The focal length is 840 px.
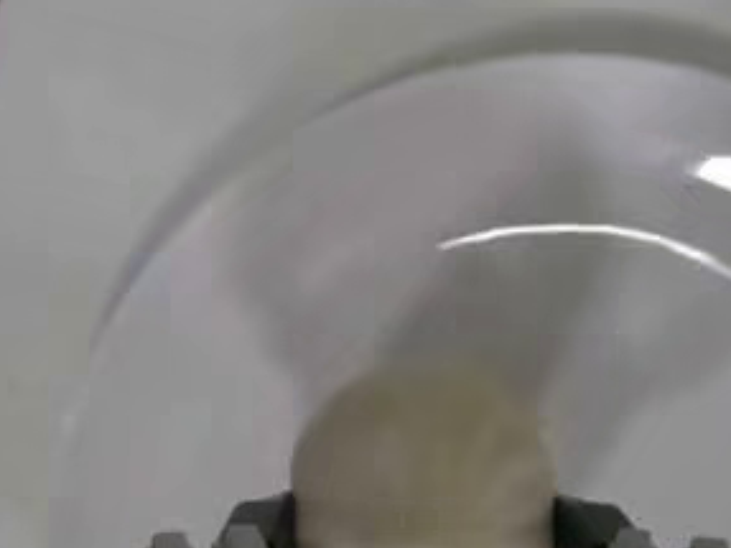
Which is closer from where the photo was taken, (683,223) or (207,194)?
(683,223)

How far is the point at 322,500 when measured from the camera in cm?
21.7

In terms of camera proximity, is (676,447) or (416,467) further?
(676,447)

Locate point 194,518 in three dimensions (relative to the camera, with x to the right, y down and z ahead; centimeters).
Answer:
(-5.6, 8.0, 26.9)

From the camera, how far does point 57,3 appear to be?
28.4cm

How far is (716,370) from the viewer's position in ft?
0.854

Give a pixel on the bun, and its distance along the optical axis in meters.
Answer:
[421, 470], 0.213 meters

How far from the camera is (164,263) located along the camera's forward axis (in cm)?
25.6

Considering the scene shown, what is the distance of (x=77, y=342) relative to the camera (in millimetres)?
281

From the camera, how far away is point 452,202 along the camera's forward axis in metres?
0.262

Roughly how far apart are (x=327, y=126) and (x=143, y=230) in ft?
0.244

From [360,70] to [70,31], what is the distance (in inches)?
3.86

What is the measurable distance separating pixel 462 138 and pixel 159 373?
119 millimetres

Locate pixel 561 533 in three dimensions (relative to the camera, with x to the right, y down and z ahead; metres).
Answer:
(0.051, 0.067, 0.211)

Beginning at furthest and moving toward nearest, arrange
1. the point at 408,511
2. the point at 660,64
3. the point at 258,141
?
the point at 258,141
the point at 660,64
the point at 408,511

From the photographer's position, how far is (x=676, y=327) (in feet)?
0.857

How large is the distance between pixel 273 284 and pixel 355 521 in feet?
0.273

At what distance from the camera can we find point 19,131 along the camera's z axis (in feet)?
0.932
